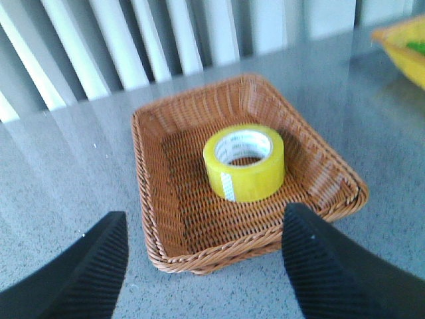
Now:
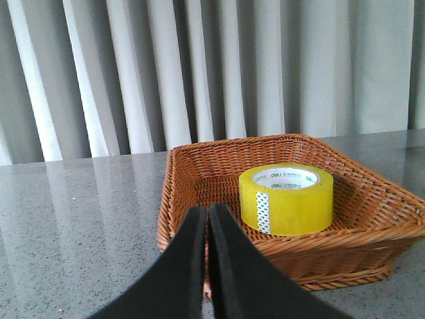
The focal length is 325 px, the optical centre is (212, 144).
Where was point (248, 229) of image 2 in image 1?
[216, 197]
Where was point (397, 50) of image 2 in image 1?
out of view
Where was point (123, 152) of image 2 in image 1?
[79, 96]
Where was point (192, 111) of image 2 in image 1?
[140, 45]
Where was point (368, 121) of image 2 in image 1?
[317, 25]
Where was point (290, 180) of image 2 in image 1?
[248, 141]
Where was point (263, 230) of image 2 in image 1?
[230, 199]
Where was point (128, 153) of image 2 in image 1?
[84, 96]
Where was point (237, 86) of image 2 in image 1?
[183, 12]
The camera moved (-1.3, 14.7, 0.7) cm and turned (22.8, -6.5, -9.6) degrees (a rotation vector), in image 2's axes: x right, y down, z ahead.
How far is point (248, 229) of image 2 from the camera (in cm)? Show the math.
In image 1: (216, 197)
Lens distortion: small
Without the rotation = (216, 197) rotated by (-22.8, 6.5, 9.6) degrees = (234, 351)
Shift in y = 351 - 229 = 122 px
Pixels from centre = 351 - 144 = 207 px
Depth = (focal length * move down - pixels from centre * move ahead) / shift = (325 * 14.7 - 207 * 0.7) / 122 = (4777.5 - 144.9) / 122 = 4632.6 / 122 = 38.0 cm
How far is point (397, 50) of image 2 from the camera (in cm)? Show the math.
In image 1: out of view, so can't triangulate
Depth by eye ~ 72.9 cm
